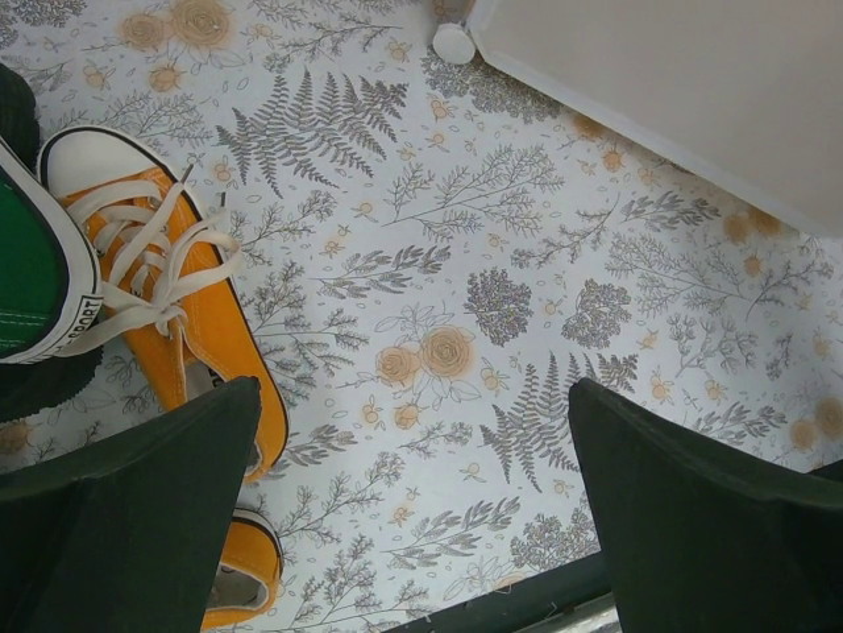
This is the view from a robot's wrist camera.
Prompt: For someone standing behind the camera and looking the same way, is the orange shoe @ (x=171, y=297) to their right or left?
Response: left

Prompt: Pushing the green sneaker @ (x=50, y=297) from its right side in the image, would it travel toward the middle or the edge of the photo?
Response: the edge

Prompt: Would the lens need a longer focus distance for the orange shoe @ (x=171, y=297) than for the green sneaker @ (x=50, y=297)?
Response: yes

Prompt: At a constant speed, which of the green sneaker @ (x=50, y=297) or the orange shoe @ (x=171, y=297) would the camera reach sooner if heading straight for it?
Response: the green sneaker

